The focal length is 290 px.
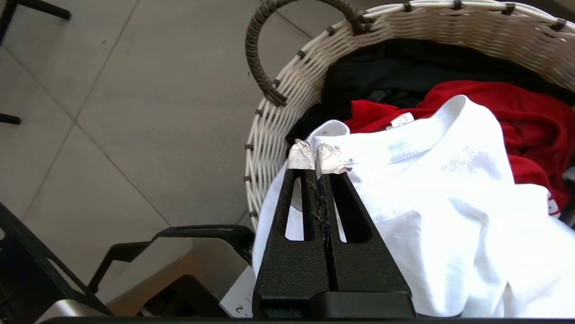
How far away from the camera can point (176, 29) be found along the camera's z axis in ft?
2.346

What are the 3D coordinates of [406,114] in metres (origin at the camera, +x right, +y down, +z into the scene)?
(0.115, -0.048, 0.282)

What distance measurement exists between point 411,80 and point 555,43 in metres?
0.117

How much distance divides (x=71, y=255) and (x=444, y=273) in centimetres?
106.0

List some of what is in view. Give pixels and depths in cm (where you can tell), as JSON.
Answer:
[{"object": "red garment", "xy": [516, 108], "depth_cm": 26.9}, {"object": "black garment", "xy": [395, 68], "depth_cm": 31.4}, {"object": "white short-sleeved T-shirt", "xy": [449, 198]}]

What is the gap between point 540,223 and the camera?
0.705 feet

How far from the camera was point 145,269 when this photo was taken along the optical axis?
0.497 m

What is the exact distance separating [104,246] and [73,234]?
132 millimetres

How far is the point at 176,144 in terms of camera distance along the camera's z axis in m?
0.741

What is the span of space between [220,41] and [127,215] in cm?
53.5

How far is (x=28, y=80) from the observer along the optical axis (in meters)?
0.891

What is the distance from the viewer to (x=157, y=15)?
72.9cm

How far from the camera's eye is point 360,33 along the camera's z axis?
0.295 m

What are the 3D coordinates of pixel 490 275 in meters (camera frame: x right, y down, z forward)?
(0.135, 0.075, 0.192)

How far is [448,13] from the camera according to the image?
271 mm

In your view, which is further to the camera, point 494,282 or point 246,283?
point 246,283

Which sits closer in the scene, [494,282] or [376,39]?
[494,282]

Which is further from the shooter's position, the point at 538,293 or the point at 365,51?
the point at 365,51
